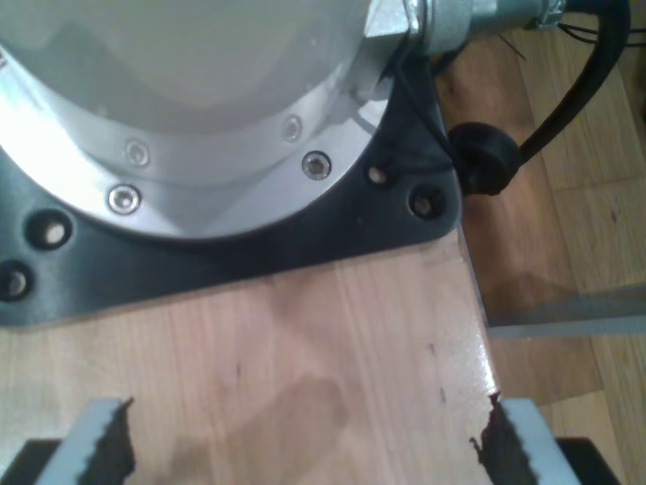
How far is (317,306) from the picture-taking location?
189mm

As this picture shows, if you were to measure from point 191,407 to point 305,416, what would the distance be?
0.033m

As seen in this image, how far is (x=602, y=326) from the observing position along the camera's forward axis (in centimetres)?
47.4

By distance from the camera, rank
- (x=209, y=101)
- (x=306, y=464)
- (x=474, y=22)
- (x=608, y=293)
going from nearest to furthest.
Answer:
(x=209, y=101) → (x=474, y=22) → (x=306, y=464) → (x=608, y=293)

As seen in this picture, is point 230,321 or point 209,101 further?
point 230,321

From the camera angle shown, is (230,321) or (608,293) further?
(608,293)

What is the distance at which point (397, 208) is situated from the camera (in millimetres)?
193

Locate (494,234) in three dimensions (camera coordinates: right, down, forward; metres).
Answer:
(0.269, -0.019, 0.977)

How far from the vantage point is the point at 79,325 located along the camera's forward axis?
0.581ft

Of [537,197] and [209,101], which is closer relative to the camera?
[209,101]

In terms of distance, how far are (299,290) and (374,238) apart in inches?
1.12

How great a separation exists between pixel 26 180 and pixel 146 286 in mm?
42

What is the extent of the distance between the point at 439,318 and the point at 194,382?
3.04 inches

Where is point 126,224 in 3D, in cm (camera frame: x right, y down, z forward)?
(-5.2, -0.6, 16.3)

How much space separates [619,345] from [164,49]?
105.6 cm

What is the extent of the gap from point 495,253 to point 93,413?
0.911 meters

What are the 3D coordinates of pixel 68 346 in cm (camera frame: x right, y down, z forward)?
(-7.3, 2.8, 17.6)

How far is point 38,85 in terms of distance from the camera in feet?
0.296

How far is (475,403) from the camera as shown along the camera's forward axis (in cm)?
19.2

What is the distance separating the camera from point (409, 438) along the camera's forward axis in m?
0.187

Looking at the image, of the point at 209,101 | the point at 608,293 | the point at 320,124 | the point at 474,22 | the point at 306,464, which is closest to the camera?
the point at 209,101

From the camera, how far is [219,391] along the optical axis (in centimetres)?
18.1

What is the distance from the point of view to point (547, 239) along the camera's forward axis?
99.0 centimetres
